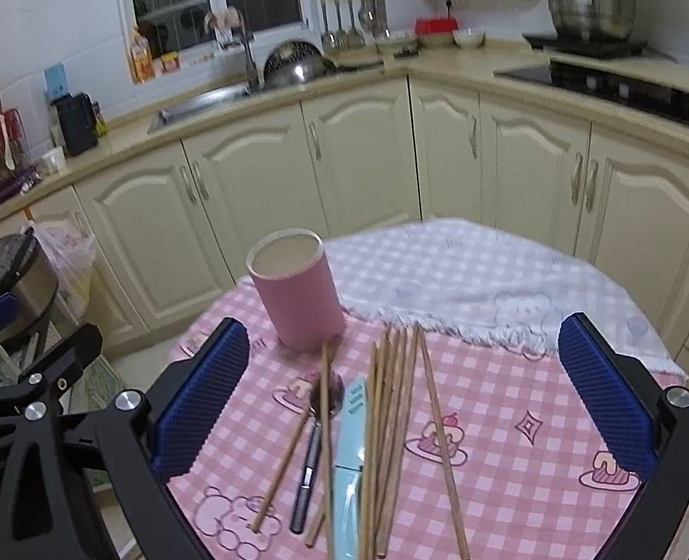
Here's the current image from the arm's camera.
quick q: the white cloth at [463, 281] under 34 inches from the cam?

Yes.

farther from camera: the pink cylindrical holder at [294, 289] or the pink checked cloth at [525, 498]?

The pink cylindrical holder.

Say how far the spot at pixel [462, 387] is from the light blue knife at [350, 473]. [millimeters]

Approximately 134 millimeters.

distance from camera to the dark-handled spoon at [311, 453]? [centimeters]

Approximately 32.3 centimeters.

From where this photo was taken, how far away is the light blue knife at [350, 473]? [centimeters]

Approximately 29.3 centimeters.

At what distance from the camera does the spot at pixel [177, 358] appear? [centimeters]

Approximately 44.2 centimeters.

